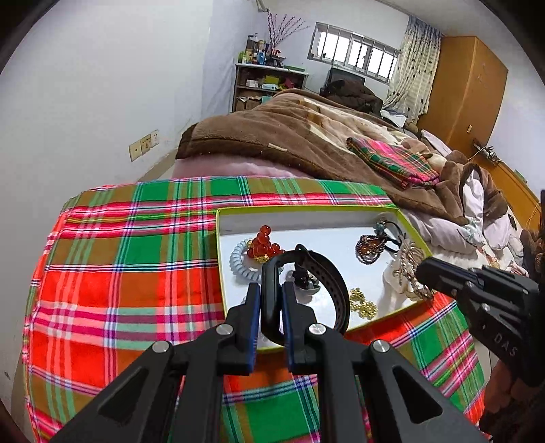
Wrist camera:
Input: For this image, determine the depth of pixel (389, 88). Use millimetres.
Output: About 1715 mm.
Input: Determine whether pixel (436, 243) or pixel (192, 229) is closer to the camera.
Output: Pixel (192, 229).
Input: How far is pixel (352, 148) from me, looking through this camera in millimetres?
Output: About 652 mm.
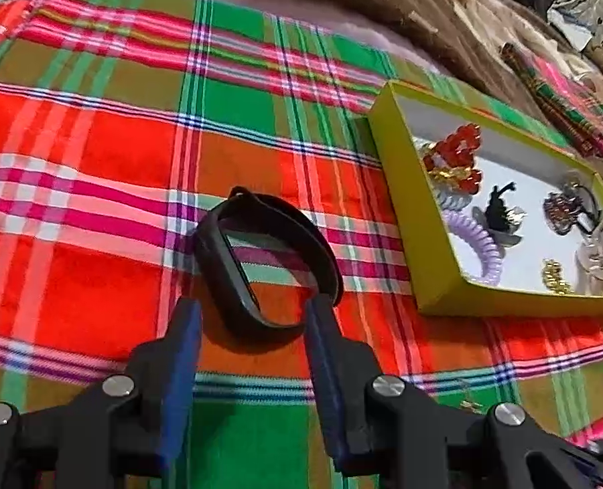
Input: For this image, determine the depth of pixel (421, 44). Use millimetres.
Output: About 422 mm.
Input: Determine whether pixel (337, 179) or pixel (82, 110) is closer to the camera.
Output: Pixel (82, 110).
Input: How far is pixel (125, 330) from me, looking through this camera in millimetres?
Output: About 136 mm.
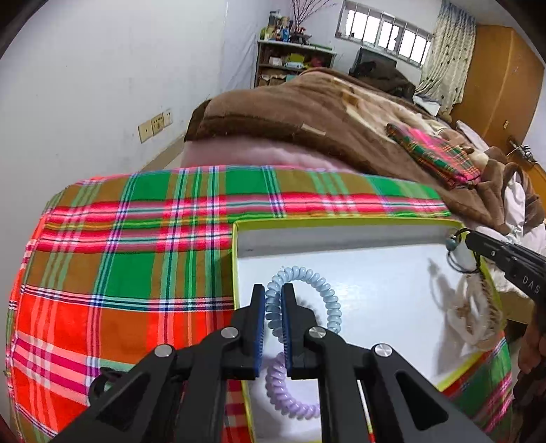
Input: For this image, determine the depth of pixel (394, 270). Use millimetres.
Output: About 179 mm.
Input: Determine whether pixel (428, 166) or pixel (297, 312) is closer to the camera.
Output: Pixel (297, 312).
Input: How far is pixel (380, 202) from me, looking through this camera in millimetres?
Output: About 247 mm.
